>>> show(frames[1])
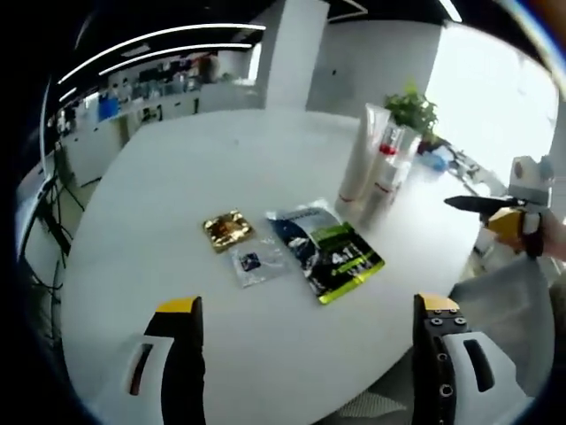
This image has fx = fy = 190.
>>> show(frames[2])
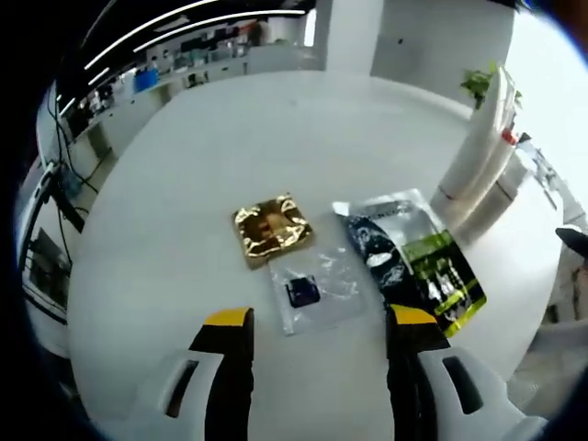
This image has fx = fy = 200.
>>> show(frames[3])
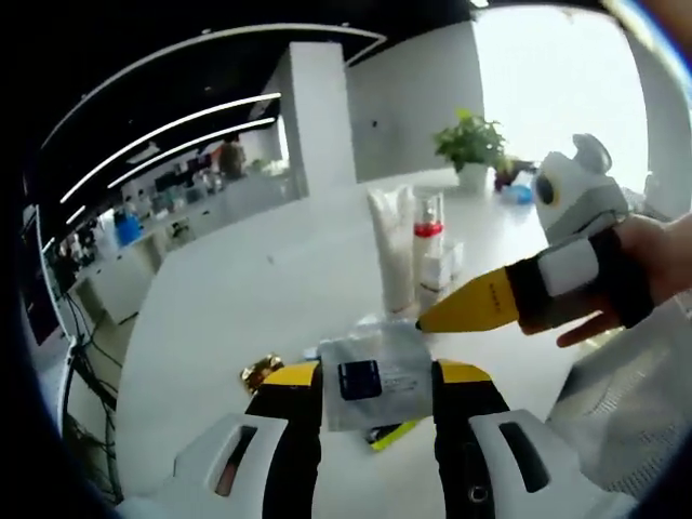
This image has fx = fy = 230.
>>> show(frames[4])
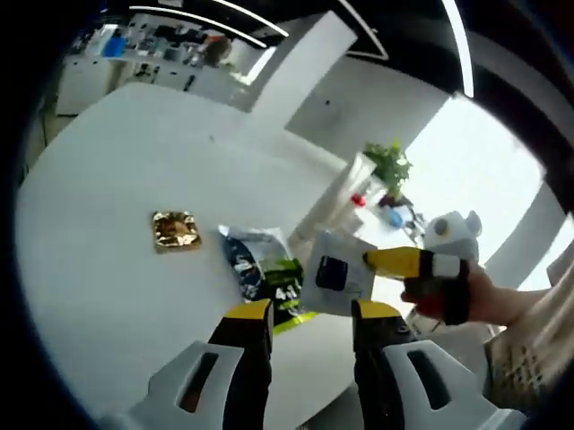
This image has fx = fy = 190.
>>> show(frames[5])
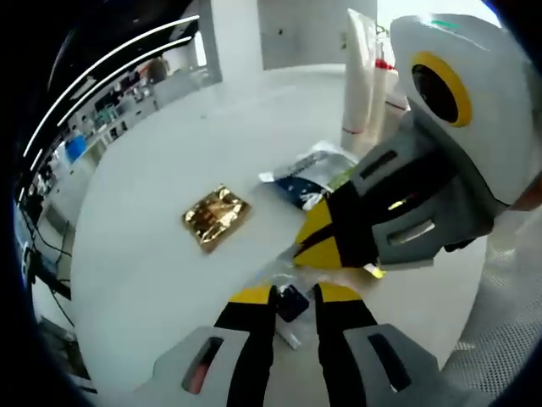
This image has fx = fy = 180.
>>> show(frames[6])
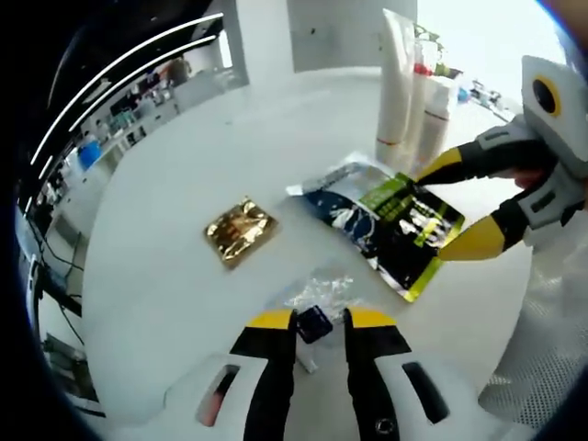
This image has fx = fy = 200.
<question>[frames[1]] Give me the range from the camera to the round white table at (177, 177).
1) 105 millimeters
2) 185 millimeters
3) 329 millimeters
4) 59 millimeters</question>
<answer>3) 329 millimeters</answer>
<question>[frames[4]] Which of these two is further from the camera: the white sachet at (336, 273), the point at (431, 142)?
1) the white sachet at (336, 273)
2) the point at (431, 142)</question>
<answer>2) the point at (431, 142)</answer>
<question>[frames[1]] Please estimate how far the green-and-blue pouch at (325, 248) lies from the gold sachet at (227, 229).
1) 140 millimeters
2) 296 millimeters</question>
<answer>1) 140 millimeters</answer>
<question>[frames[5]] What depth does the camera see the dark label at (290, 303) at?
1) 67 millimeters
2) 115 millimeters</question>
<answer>2) 115 millimeters</answer>
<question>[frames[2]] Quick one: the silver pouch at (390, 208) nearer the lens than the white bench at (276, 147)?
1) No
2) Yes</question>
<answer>2) Yes</answer>
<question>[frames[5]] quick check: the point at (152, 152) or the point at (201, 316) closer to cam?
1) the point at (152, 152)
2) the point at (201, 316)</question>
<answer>2) the point at (201, 316)</answer>
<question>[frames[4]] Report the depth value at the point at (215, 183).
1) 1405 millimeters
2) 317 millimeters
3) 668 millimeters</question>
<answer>2) 317 millimeters</answer>
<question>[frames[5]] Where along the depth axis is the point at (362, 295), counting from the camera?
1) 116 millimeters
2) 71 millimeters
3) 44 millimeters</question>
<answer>1) 116 millimeters</answer>
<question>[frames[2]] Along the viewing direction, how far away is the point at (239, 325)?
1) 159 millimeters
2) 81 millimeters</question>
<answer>2) 81 millimeters</answer>
